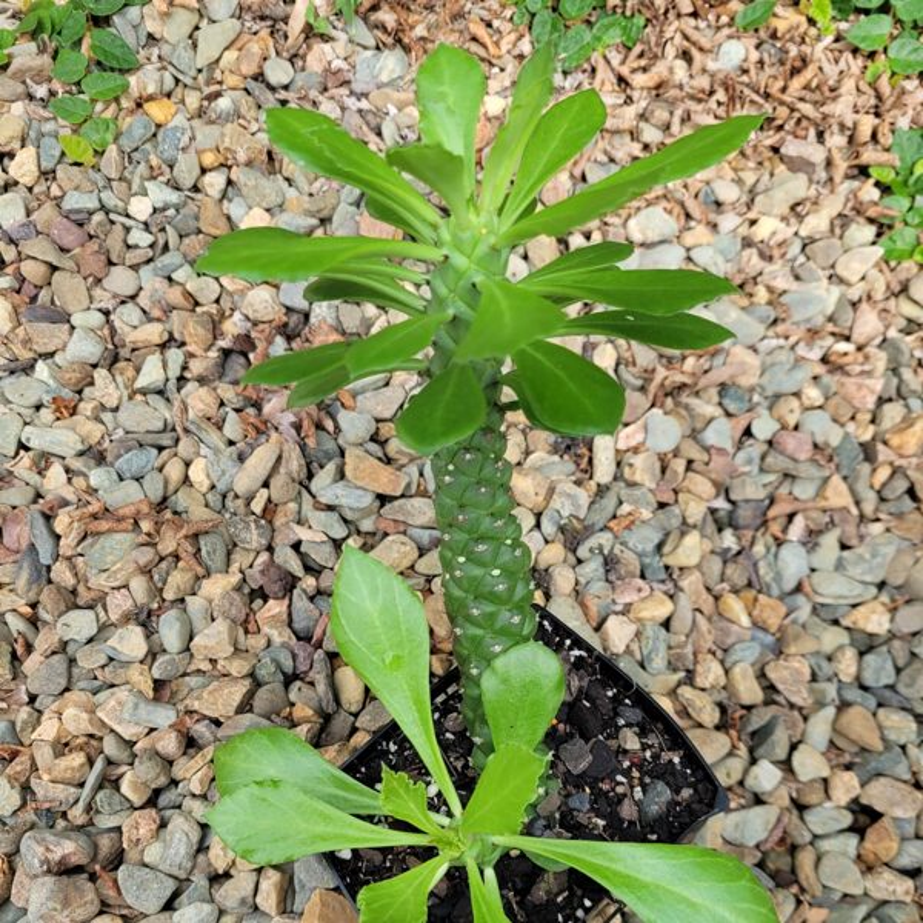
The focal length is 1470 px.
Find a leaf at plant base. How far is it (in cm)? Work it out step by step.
Position in the image: (389, 651)
Edges: (346, 546), (454, 811)
Size in pixels = √((454 − 346)² + (811 − 546)²) = 286 px
Physical size ≈ 9.3 cm
Distance = focal length × physical size / size in pixels = 1470 × 9.3 / 286 = 47.8 cm
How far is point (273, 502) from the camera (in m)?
0.63
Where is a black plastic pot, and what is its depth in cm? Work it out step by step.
Position in the image: (569, 754)
Edges: (333, 859), (696, 751)
Size in pixels = √((696 − 333)² + (859 − 751)²) = 379 px
Physical size ≈ 13.9 cm
Distance = focal length × physical size / size in pixels = 1470 × 13.9 / 379 = 53.9 cm
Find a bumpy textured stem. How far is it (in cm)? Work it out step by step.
Position in the image: (482, 562)
Edges: (482, 762), (491, 396)
Size in pixels = √((491 − 482)² + (762 − 396)²) = 366 px
Physical size ≈ 11.4 cm
Distance = focal length × physical size / size in pixels = 1470 × 11.4 / 366 = 45.8 cm
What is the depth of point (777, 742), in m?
0.61
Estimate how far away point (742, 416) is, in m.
0.69
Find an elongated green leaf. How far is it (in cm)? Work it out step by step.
Position in the image: (637, 177)
Edges: (502, 242), (763, 116)
Size in pixels = √((763 − 502)² + (242 − 116)²) = 290 px
Physical size ≈ 7.7 cm
Distance = focal length × physical size / size in pixels = 1470 × 7.7 / 290 = 39.0 cm
